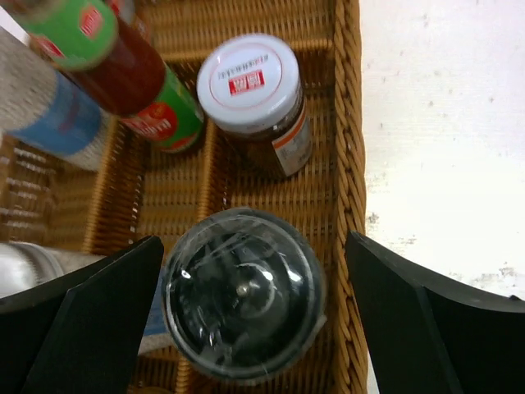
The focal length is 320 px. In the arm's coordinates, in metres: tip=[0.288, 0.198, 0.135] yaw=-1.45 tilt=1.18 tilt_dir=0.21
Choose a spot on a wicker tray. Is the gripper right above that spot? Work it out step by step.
Wicker tray: at (146, 192)
Where the gripper would land: (253, 241)
Offset right in the picture: about -0.125 m
Offset up in the picture: about 0.069 m
Picture right, in the arm's axes = (cos(yaw), sin(yaw)) = (cos(-1.45), sin(-1.45)) = (0.121, -0.993)
Picture up, in the arm's axes = (-sin(yaw), cos(yaw)) = (0.993, 0.121)
Move = offset right * picture right + offset up * picture up = -0.125 * (0.121, -0.993) + 0.069 * (0.993, 0.121) = (0.053, 0.132) m
New position = tip + move = (0.288, 0.198) + (0.053, 0.132) = (0.341, 0.330) m
Length of the move = sqrt(0.053^2 + 0.132^2) = 0.142 m
Lined up (within 0.02 m)? 0.142 >= 0.02, so no
